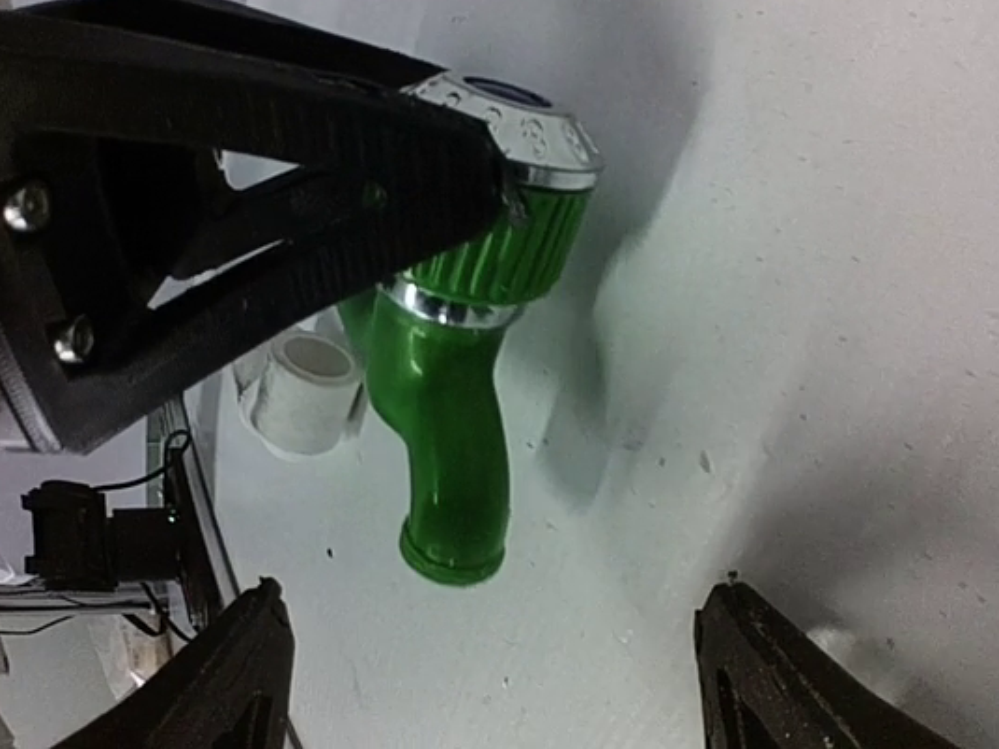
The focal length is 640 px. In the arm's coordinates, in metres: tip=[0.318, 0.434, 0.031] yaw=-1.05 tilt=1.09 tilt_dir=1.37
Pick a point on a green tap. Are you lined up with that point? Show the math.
Green tap: at (452, 434)
Where the gripper would land, going straight down: (646, 585)
Error right in the picture ≈ -0.017 m
Error up in the picture ≈ 0.031 m
Picture right, in the arm's axes = (cos(yaw), sin(yaw)) = (cos(-1.05), sin(-1.05)) = (0.498, -0.867)
Picture up, in the arm's axes = (-sin(yaw), cos(yaw)) = (0.867, 0.498)
Move = error right * picture right + error up * picture up = -0.017 * (0.498, -0.867) + 0.031 * (0.867, 0.498) = (0.018, 0.030) m
Target = tip + move = (0.318, 0.434) + (0.018, 0.030) = (0.336, 0.464) m
Length of the move = sqrt(0.018^2 + 0.030^2) = 0.035 m
Lined up (within 0.02 m)? 0.035 >= 0.02, so no
